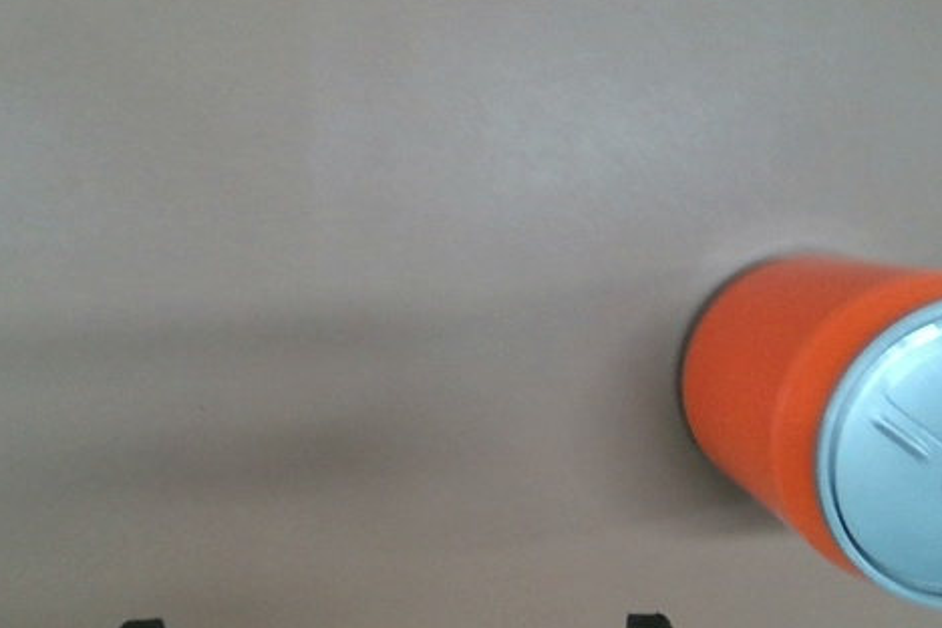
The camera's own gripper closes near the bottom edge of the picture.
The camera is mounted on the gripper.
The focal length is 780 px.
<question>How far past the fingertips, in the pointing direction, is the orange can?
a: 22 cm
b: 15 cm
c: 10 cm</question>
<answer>a</answer>
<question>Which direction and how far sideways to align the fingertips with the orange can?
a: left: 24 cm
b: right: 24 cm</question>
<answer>b</answer>
